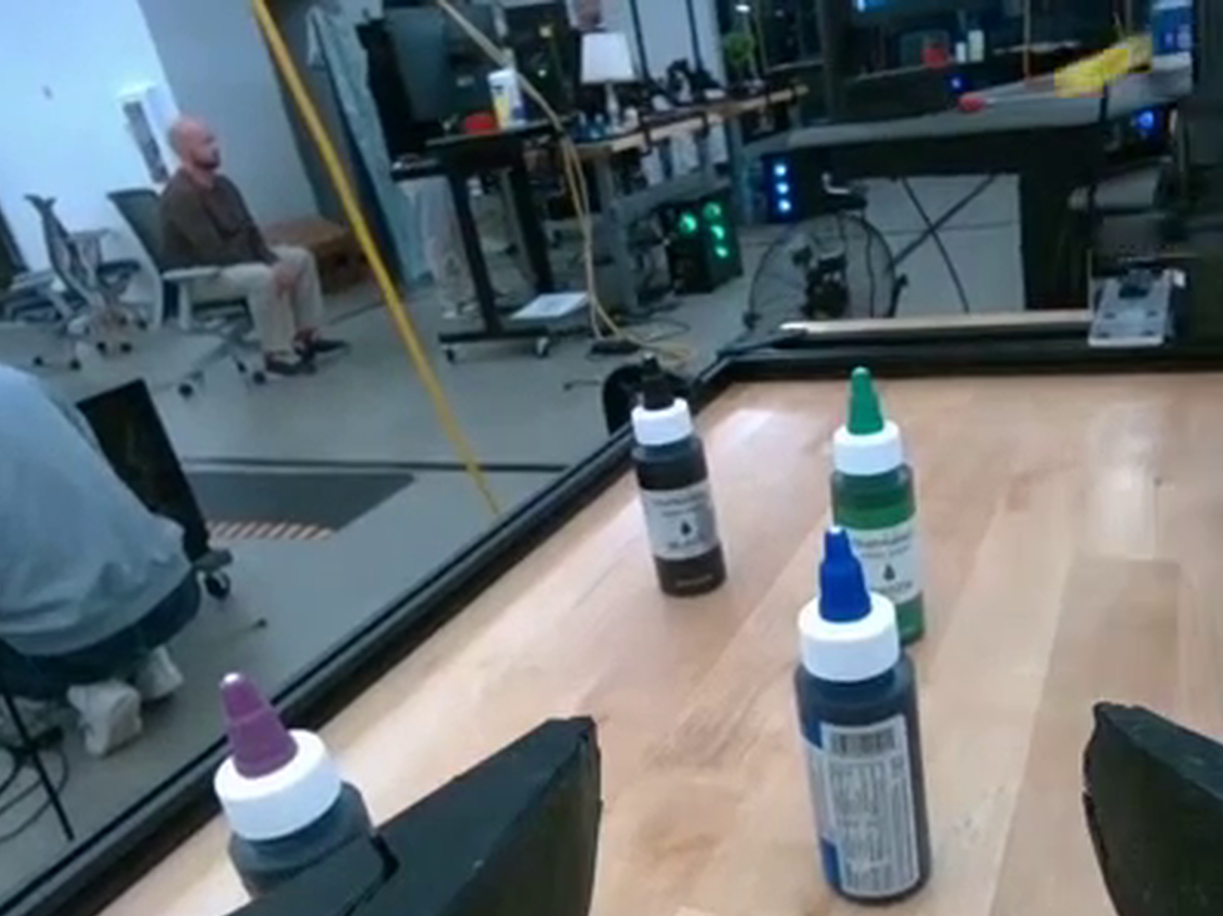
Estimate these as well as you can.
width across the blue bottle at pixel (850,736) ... 33 mm
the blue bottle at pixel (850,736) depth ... 277 mm
